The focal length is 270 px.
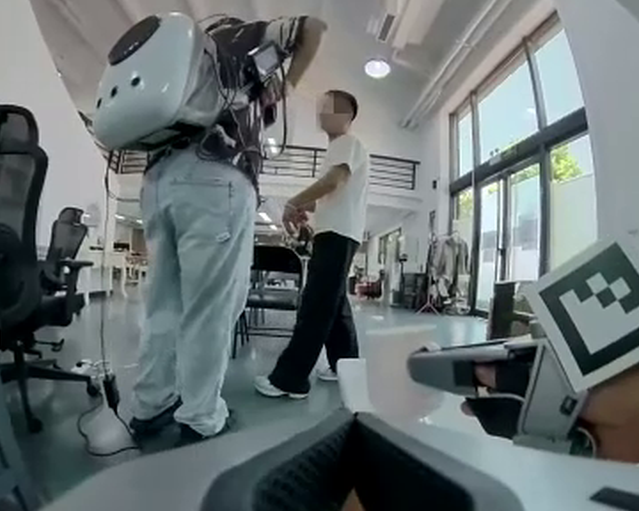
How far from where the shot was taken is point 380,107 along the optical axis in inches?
236.49

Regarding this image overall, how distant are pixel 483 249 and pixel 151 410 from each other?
4.657 metres

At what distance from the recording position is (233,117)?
0.705 metres

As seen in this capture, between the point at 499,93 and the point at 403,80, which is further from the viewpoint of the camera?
the point at 403,80

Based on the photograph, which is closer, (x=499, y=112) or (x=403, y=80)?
(x=499, y=112)

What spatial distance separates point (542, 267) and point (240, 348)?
11.341 feet

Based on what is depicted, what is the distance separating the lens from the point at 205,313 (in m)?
0.760

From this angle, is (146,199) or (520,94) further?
(520,94)

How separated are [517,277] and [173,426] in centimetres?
401.2

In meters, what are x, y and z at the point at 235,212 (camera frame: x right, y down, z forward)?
(-0.238, -0.124, 0.754)

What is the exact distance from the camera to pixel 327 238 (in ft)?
4.127

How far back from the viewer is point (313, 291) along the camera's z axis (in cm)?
124.3

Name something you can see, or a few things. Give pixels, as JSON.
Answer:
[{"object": "cup", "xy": [378, 380]}]

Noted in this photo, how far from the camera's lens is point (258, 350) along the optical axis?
1935 mm

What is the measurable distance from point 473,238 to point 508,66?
9.959ft

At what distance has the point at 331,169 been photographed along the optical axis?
1.268 meters

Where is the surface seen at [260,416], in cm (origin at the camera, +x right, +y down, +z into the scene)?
(-26.8, 67.7, 102.0)

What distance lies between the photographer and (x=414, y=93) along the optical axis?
5.709 m
